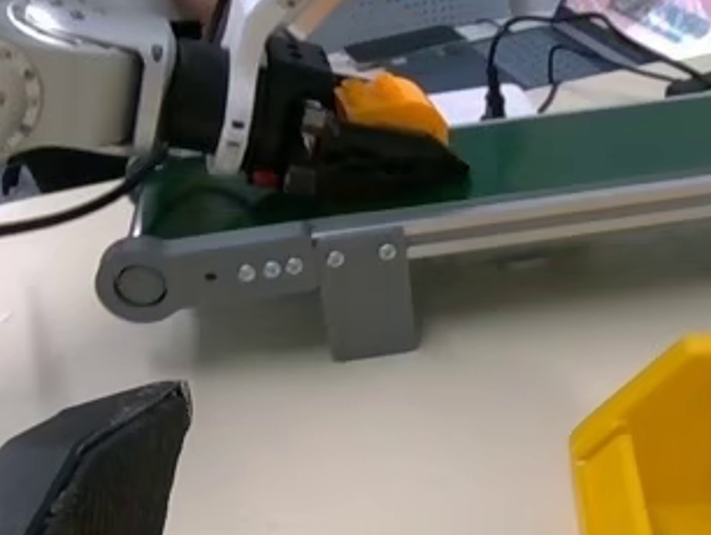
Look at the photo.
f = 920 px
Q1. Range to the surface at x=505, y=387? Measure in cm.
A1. Approx. 41 centimetres.

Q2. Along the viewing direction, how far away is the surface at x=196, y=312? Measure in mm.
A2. Approx. 495 millimetres.

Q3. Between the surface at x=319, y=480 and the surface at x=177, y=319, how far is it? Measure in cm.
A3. Approx. 15 centimetres.

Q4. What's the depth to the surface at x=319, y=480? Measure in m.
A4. Approx. 0.38 metres.

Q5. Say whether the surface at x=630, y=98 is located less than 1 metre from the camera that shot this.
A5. Yes.

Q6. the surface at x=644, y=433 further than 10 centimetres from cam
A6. Yes.

